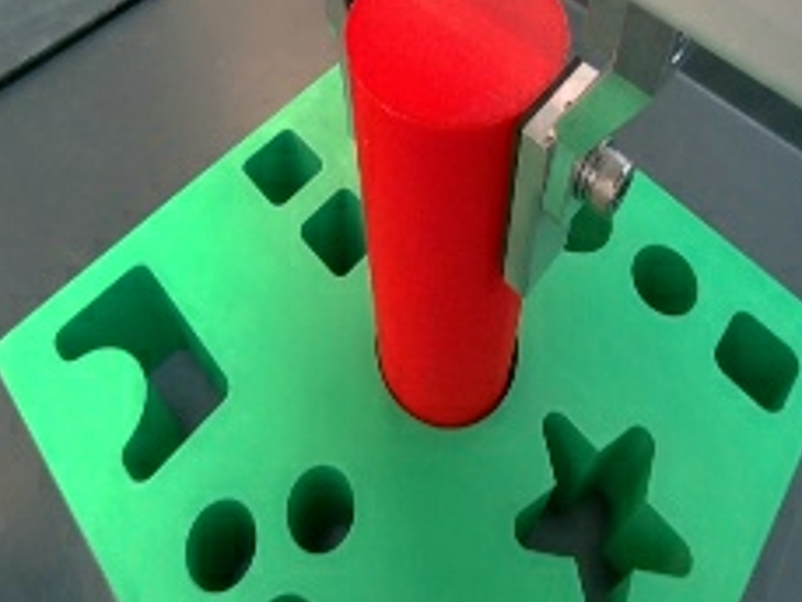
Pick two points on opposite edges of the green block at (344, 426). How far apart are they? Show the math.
Real size ≈ 24.8 cm
Endpoints: (52, 305), (740, 591)
Apparent size = sqrt((740 - 52)^2 + (591 - 305)^2) = 745 px
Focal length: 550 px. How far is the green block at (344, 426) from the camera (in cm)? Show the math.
Distance from the camera = focal length * real size / apparent size = 550 * 24.8 / 745 = 18.3 cm
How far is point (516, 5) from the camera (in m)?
0.12
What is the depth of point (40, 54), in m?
0.32
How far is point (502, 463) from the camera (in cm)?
18.2
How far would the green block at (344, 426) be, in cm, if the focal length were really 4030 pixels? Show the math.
Distance from the camera = focal length * real size / apparent size = 4030 * 24.8 / 745 = 134.2 cm
